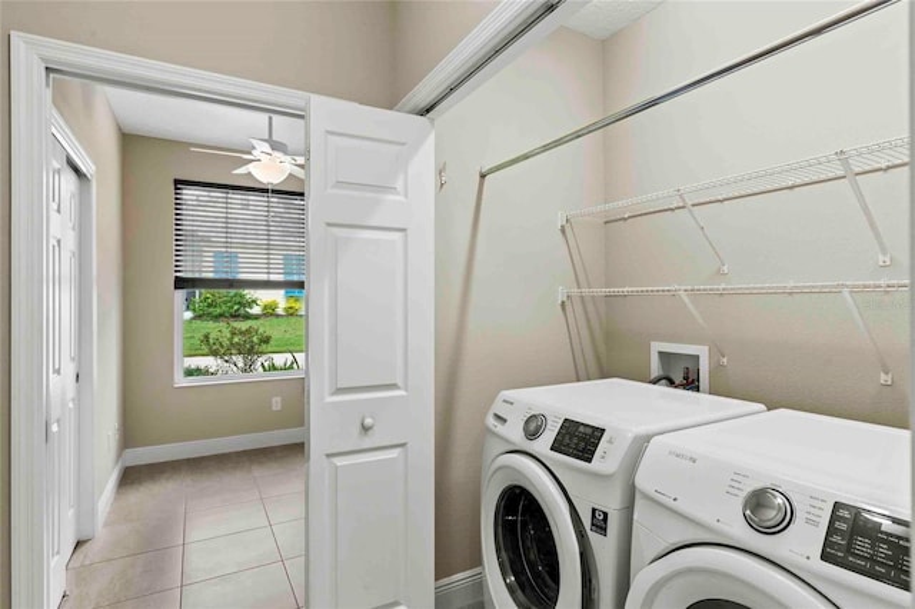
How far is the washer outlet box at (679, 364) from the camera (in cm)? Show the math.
Opposite edges: (650, 367), (710, 367)
Actual span ≈ 27.3 cm
Span in the image = 710 − 650 = 60 px
Focal length ≈ 480 px
Depth = focal length × actual span ÷ span in the image = 480 × 27.3 ÷ 60 = 218.4 cm
